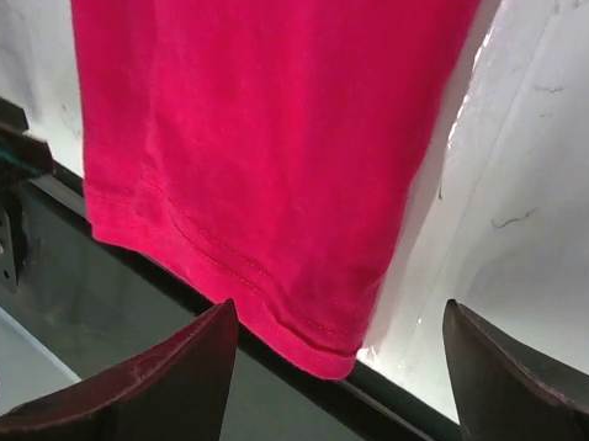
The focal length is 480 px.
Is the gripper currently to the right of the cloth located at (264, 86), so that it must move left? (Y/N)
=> Y
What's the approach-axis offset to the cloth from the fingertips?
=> 5.6 cm
